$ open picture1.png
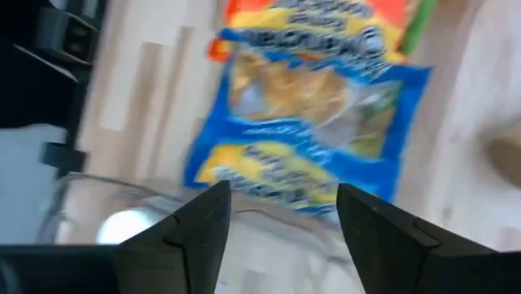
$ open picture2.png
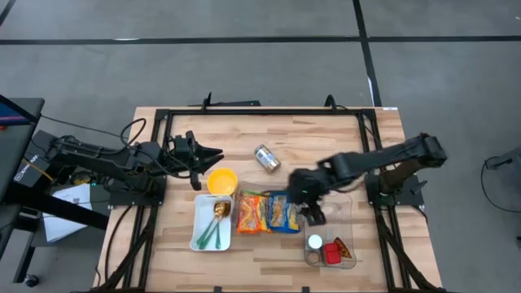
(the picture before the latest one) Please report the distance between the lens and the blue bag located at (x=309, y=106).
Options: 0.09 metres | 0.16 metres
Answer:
0.16 metres
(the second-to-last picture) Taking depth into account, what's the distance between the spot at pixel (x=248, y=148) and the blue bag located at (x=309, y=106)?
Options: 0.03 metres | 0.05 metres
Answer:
0.05 metres
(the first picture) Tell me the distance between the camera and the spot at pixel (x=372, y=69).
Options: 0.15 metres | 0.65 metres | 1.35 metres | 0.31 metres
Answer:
0.15 metres
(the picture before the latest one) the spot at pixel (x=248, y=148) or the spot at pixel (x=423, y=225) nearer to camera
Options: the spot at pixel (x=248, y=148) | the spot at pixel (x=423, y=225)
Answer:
the spot at pixel (x=423, y=225)
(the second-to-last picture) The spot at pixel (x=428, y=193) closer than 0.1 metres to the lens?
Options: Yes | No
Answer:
No
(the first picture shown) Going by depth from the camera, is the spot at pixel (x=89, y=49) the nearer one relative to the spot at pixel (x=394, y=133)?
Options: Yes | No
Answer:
No
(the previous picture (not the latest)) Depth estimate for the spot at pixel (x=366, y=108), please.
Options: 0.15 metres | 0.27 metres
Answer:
0.15 metres
